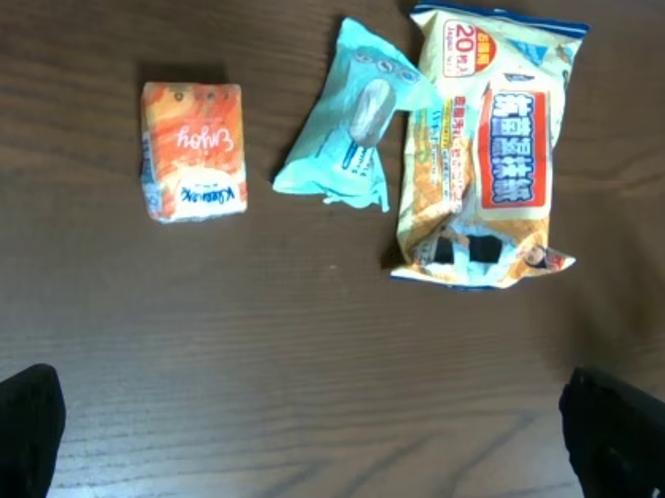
Which way should a virtual pan shift the view, right or left, so that the snack bag located at (497, 54) drifts toward the edge?
Options: right | left
left
If the robot's rightward approach in the camera view was meant to end in line with the teal packet located at (376, 86), which error did it make, stopped short or overshot?
Options: overshot | stopped short
stopped short
